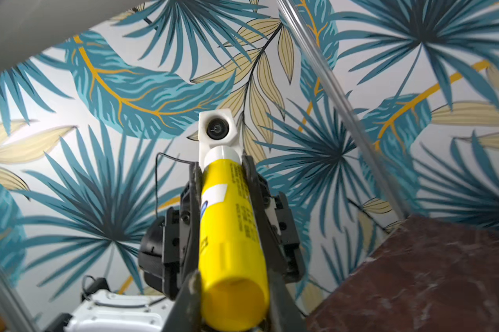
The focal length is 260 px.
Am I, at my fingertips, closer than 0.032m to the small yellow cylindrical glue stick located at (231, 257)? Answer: yes
